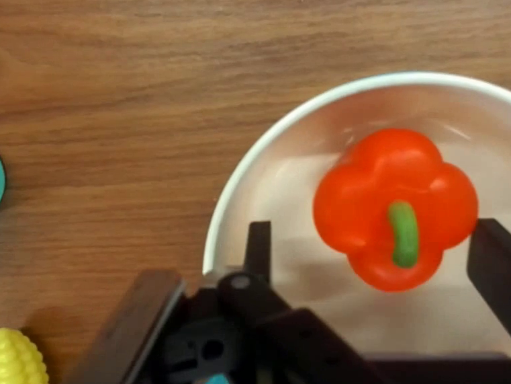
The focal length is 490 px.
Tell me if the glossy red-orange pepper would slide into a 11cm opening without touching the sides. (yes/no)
Yes.
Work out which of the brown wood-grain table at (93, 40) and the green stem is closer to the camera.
green stem
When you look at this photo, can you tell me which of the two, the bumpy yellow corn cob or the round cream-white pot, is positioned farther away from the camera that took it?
bumpy yellow corn cob
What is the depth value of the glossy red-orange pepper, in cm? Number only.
16.4
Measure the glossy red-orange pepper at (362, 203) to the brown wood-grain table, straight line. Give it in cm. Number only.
14.3
